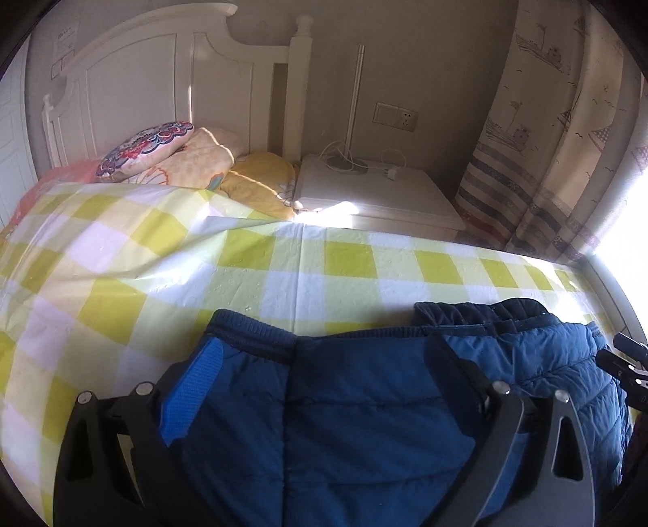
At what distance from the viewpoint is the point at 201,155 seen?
2.080 feet

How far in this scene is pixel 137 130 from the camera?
2.417 feet

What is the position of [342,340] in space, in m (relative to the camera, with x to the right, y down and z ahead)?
(0.013, 0.047, 0.154)

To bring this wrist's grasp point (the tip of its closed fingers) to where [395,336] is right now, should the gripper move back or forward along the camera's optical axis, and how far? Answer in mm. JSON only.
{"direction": "forward", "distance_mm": 33}

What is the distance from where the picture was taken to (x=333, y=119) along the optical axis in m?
0.820

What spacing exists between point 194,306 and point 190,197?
159 millimetres

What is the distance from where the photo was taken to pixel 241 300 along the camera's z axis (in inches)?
8.66

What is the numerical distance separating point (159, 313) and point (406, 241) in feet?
0.979

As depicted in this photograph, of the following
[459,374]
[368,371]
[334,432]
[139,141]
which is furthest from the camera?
[139,141]

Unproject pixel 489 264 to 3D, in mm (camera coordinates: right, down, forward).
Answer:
(248, -3, 308)

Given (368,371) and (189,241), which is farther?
(189,241)

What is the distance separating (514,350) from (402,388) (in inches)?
4.27

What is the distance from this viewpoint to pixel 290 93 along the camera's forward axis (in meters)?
0.715

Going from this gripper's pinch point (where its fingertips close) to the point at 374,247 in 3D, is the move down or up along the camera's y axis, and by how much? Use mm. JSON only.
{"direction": "up", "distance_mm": 58}

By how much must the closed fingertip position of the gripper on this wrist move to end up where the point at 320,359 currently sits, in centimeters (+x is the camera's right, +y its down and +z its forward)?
(0.0, 2.1, 1.1)

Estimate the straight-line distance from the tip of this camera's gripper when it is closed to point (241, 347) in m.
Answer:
0.050

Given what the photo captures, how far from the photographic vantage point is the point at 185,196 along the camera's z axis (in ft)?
0.921

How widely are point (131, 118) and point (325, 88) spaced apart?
2.733ft

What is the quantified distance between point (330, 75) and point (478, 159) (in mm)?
597

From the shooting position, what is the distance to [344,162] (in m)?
0.851

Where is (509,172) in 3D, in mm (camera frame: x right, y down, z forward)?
(610, -306, 597)

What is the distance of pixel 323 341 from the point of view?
6.06 inches

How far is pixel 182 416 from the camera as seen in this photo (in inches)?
2.63

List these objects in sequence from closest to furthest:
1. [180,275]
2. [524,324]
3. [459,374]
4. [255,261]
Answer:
[459,374]
[524,324]
[180,275]
[255,261]

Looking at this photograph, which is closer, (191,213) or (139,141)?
(191,213)
